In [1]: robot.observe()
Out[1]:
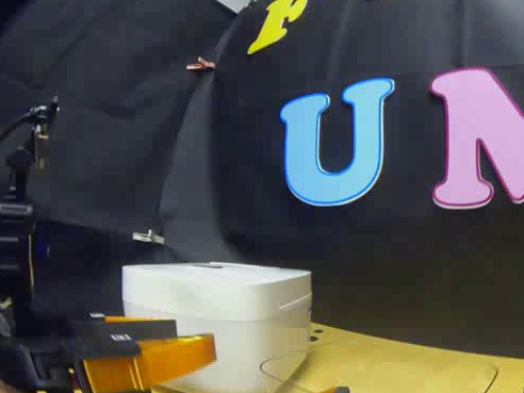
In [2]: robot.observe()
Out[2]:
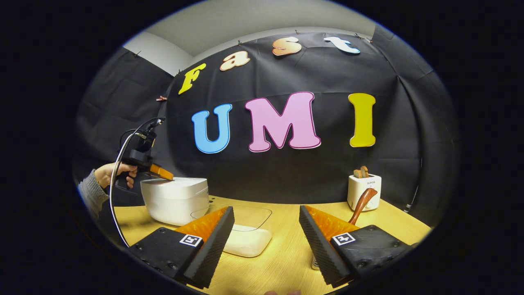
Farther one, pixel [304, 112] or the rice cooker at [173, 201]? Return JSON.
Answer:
{"answer": "pixel [304, 112]"}
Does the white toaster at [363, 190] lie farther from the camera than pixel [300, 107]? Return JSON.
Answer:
{"answer": false}
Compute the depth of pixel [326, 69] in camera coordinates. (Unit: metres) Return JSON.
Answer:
{"answer_m": 0.534}
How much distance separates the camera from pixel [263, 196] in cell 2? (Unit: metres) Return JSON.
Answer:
{"answer_m": 0.726}
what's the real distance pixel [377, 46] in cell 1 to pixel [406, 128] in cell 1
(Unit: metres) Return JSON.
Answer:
{"answer_m": 0.279}
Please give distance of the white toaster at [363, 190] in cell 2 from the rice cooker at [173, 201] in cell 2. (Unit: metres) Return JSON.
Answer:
{"answer_m": 0.701}
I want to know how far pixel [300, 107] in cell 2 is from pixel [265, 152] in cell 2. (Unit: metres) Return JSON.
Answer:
{"answer_m": 0.313}
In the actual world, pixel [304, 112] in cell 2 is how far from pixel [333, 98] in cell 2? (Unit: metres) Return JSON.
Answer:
{"answer_m": 0.180}
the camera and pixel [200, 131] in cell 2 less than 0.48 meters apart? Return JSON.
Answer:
{"answer": false}
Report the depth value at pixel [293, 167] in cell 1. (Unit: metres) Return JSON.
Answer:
{"answer_m": 0.851}
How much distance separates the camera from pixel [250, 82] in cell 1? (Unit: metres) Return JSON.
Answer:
{"answer_m": 1.064}
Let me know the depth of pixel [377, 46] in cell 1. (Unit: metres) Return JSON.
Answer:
{"answer_m": 0.736}
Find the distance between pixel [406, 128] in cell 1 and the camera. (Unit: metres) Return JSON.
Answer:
{"answer_m": 0.642}
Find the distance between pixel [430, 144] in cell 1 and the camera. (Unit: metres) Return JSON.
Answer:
{"answer_m": 0.598}
